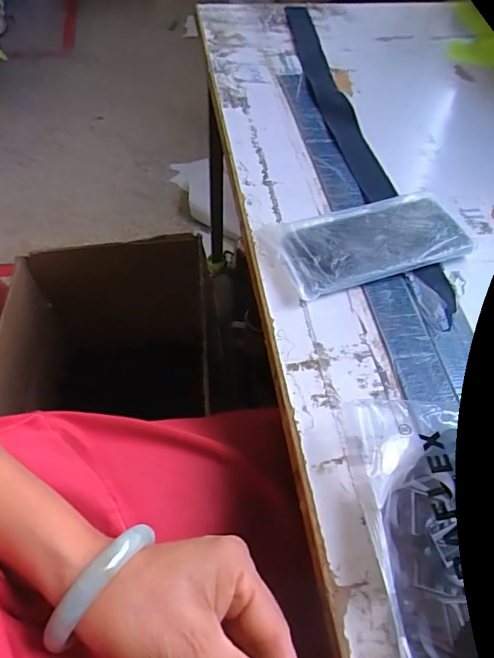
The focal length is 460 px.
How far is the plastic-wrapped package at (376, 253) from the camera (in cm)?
42.6
